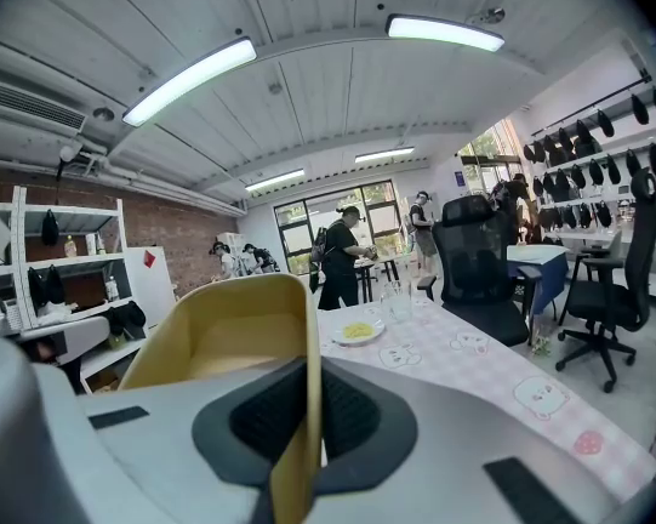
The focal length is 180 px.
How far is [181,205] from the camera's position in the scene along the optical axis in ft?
9.428

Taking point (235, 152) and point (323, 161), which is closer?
point (235, 152)

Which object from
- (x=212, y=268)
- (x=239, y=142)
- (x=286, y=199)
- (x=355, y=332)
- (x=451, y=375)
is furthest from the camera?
(x=286, y=199)

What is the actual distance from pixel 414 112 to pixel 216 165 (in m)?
3.520

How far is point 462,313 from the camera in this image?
1.045 meters

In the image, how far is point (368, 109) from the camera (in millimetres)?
2361

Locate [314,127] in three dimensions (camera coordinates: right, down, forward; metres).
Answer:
(-0.177, -2.175, 2.595)

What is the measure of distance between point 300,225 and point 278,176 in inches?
61.81

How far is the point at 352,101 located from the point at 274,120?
1133mm

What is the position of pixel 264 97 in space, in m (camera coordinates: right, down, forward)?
(-0.707, -1.986, 1.692)

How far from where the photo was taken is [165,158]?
6.398ft

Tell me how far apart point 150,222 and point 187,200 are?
2.923 feet

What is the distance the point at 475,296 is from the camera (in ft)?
3.569

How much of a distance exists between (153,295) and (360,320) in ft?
7.203

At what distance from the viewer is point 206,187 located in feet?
10.266

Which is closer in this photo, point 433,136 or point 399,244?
point 433,136

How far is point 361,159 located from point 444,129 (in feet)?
6.051

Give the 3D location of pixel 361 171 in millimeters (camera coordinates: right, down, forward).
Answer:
(930, -2398, 4606)

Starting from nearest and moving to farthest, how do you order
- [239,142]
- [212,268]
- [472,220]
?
[472,220] → [239,142] → [212,268]

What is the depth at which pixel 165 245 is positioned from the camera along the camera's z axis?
236.7 centimetres

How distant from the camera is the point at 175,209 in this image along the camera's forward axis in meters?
2.688

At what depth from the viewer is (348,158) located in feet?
12.607

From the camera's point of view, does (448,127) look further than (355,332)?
Yes
